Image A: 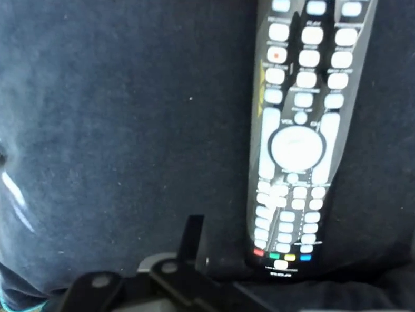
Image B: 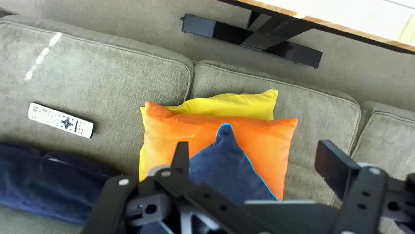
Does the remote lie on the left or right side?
left
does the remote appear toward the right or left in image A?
right
